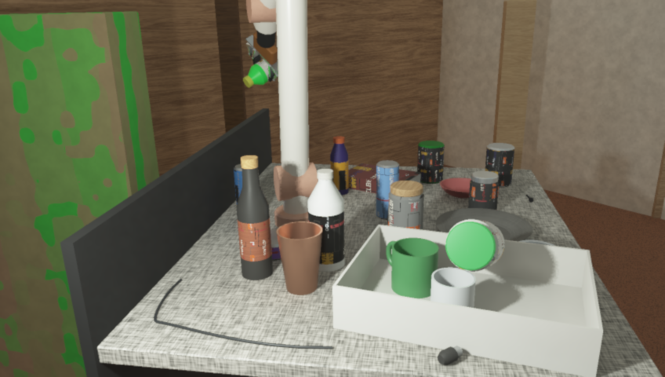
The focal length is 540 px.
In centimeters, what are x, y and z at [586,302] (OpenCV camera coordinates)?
(40.9, 18.3, 87.0)

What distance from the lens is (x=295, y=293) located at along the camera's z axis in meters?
0.965

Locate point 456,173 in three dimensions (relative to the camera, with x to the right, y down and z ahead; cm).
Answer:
(37.0, -4.3, 162.3)

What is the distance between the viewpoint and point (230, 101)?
2862 millimetres

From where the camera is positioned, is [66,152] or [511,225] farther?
[66,152]

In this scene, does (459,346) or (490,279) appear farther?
(490,279)

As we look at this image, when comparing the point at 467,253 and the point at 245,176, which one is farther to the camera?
the point at 245,176

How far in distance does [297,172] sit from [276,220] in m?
0.129

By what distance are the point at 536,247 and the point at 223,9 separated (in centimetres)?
220.8

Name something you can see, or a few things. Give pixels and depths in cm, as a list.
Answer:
- jar [484, 190]: 127.9 cm
- bowl [456, 186]: 148.3 cm
- cup [300, 255]: 93.0 cm

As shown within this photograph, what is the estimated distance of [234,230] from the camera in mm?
1249

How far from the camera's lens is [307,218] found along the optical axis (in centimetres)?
122.9

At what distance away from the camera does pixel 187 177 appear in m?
1.132

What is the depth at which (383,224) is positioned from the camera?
1.266m

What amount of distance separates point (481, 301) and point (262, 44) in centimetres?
81.8

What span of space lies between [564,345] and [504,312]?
159 mm

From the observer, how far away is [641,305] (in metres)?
2.529

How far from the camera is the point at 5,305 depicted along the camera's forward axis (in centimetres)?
179.4
